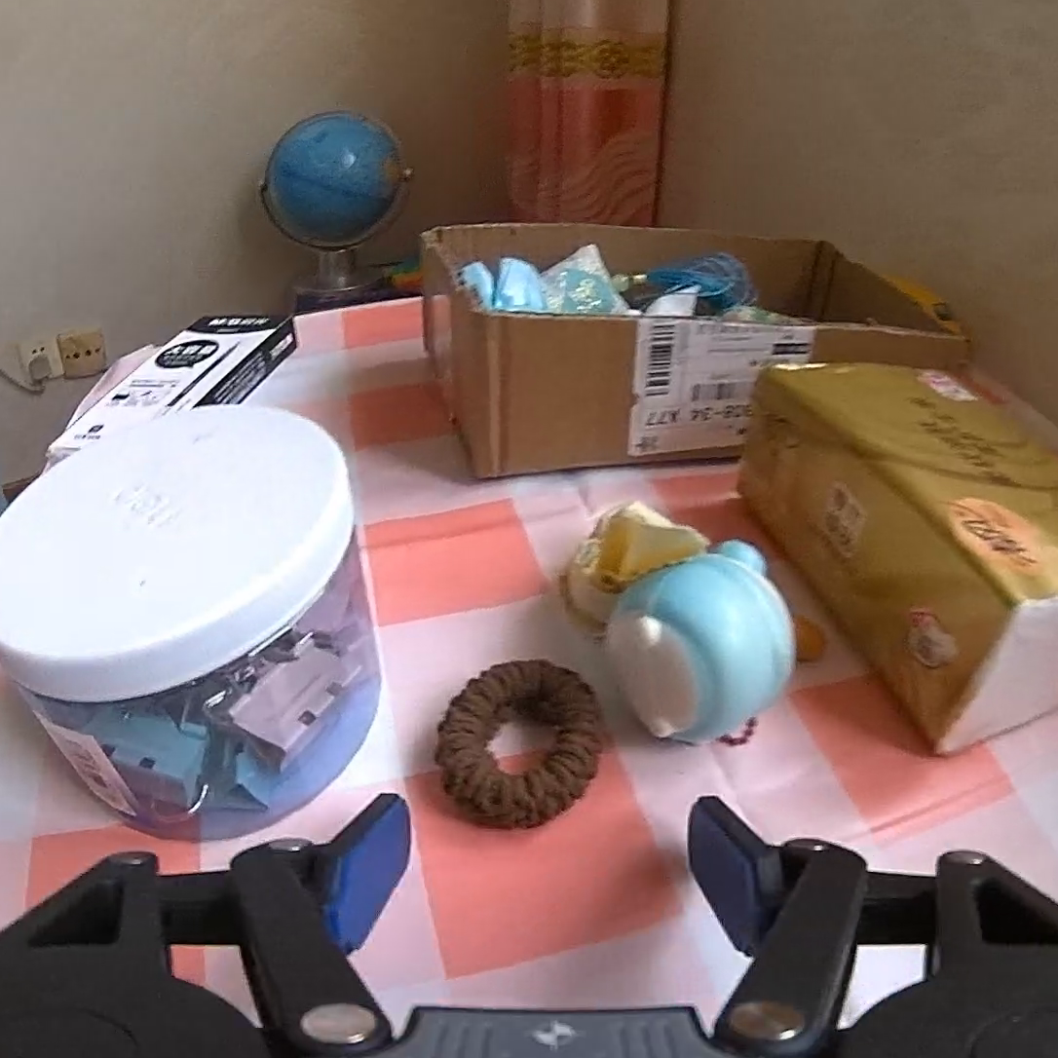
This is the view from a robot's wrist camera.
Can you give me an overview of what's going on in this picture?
A black gripper reaches over a cluttered table beside a wall, with a ring-shaped knitted-looking hair tie just ahead of it. Around it are a lidded tub of clips, a rounded toy-like object, a wrapped package and a cardboard box of odds and ends. A globe stands in the background near a curtain.

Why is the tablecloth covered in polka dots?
The tablecloth doesn't have polka dots; it has a checked pattern.

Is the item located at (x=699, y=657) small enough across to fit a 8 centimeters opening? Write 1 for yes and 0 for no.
1

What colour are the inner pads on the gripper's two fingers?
Dark blue

